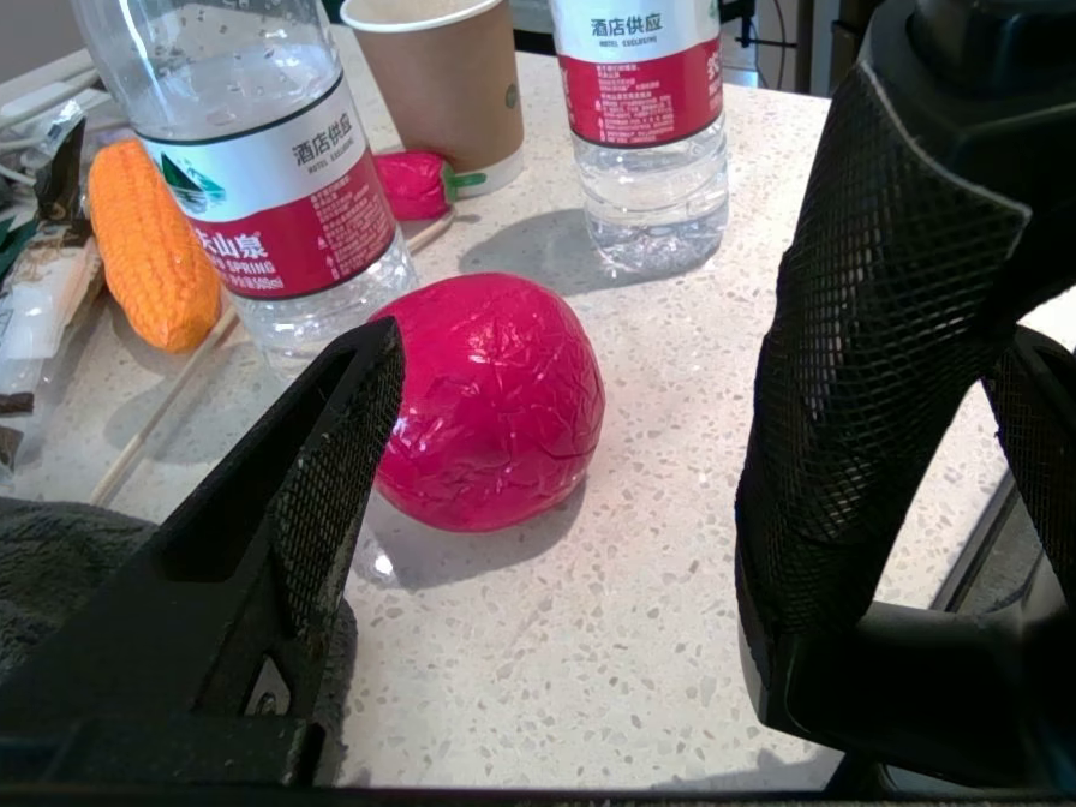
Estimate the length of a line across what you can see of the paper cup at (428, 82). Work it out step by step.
Physical span ≈ 6.5 cm
Endpoints: (379, 87), (517, 75)
Span in pixels = √((517 − 379)² + (87 − 75)²) = 139 px
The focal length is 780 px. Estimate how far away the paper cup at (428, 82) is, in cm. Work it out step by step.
Distance = focal length × physical span / span in pixels = 780 × 6.5 / 139 = 36.5 cm
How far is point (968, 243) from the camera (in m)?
0.067
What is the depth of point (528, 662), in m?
0.224
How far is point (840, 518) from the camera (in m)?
0.095
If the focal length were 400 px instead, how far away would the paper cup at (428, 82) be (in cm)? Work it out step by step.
Distance = focal length × physical span / span in pixels = 400 × 6.5 / 139 = 18.7 cm
